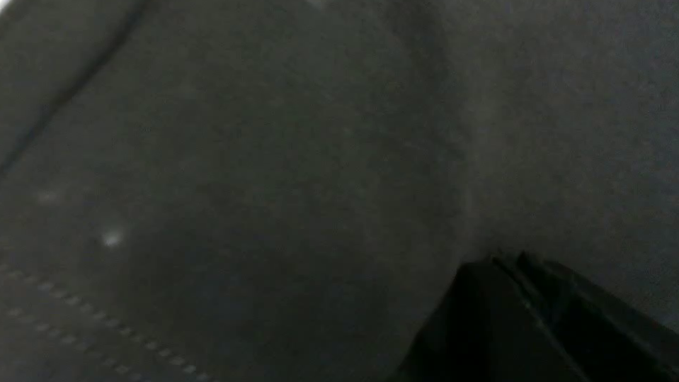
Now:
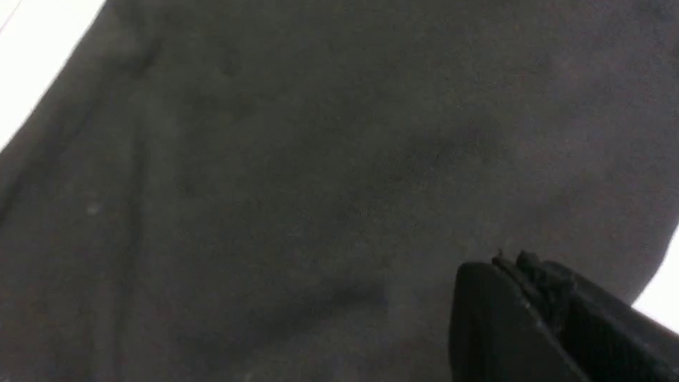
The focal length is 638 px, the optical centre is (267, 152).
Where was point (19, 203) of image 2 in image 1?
out of view
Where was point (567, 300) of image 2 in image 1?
on the gripper
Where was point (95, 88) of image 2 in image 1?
out of view
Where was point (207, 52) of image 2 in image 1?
out of view
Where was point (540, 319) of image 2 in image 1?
on the gripper
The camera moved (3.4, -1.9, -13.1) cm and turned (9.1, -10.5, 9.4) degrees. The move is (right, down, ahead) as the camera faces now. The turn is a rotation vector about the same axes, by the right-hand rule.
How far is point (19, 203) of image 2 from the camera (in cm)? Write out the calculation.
Same point in image 1: out of view, so can't triangulate
Depth ≈ 24.9 cm
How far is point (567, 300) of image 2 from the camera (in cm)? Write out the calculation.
Same point in image 1: it moves with the camera, so can't triangulate
Depth ≈ 10.0 cm
